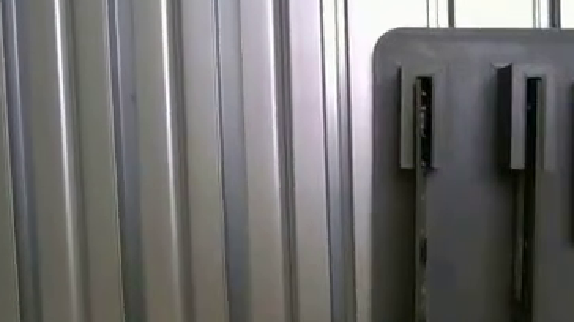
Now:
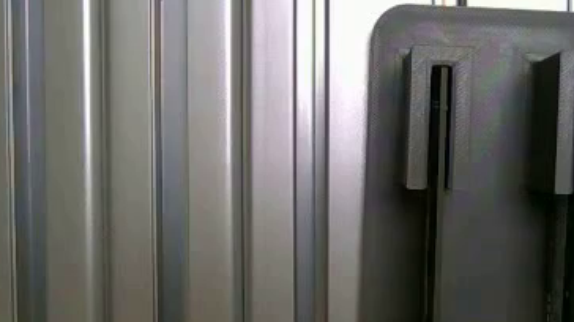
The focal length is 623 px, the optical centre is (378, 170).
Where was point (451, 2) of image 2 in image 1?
[442, 20]
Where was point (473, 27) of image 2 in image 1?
[451, 43]
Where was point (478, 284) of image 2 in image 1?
[463, 238]
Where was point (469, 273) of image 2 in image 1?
[456, 230]
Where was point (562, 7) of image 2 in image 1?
[526, 23]
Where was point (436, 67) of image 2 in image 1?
[419, 78]
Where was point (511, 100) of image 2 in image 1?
[485, 98]
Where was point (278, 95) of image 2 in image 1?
[310, 99]
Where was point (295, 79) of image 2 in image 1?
[322, 87]
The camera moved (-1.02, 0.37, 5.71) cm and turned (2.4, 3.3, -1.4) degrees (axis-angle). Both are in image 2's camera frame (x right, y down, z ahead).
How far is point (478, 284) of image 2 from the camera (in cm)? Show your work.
Match in image 1: (463, 238)
Lens distortion: small
With the camera's turn undone = (463, 238) rotated by (-2.4, -3.3, 1.4) degrees = (425, 266)
Parallax in x = 425 - 478 = -53 px
Pixels from centre = 425 - 378 = 47 px
Depth = (focal length · move right - pixels from centre · move ahead) / parallax = (623 · (-1.02) - 47 · 5.71) / (-53) = (-635.46 - 268.37) / (-53) = -903.83 / (-53) = 17.1 cm
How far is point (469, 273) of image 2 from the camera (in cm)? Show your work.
Match in image 1: (456, 230)
Lens distortion: small
With the camera's turn undone = (456, 230) rotated by (-2.4, -3.3, 1.4) degrees = (418, 258)
Parallax in x = 418 - 469 = -51 px
Pixels from centre = 418 - 378 = 40 px
Depth = (focal length · move right - pixels from centre · move ahead) / parallax = (623 · (-1.02) - 40 · 5.71) / (-51) = (-635.46 - 228.4) / (-51) = -863.86 / (-51) = 16.9 cm
